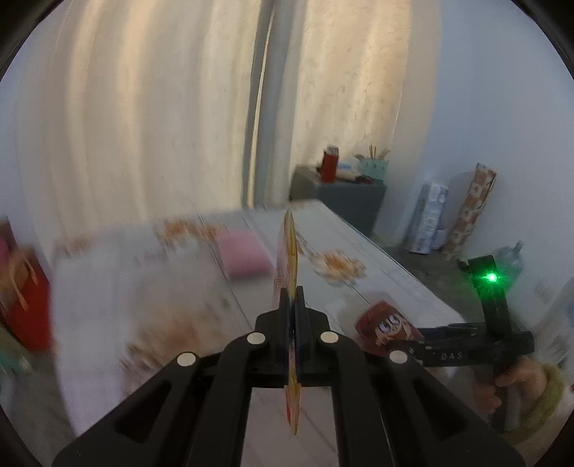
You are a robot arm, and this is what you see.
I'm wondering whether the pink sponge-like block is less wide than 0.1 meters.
yes

